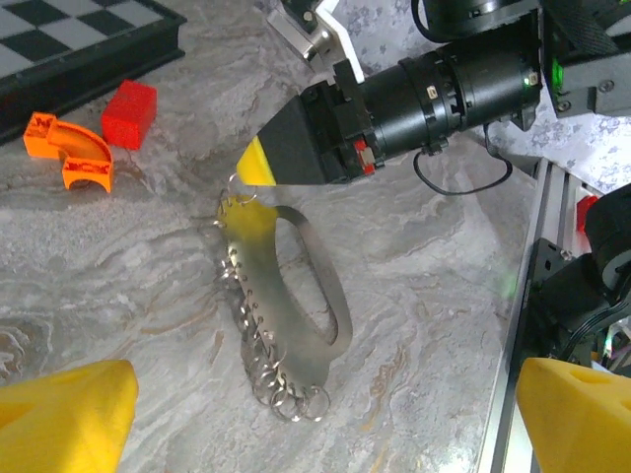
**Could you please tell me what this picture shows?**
A black robot arm with a yellow tip reaches toward a flat metal object with a handle-like loop and a row of rings, on a grey marbled surface with a red block, an orange curved piece and a checkered board nearby.

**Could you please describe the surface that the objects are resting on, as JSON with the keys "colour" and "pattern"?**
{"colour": "grey", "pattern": "marbled"}

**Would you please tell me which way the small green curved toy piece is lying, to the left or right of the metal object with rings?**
Left, but it's orange, not green.

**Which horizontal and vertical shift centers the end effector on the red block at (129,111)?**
0.169 m to the left; 0.027 m up

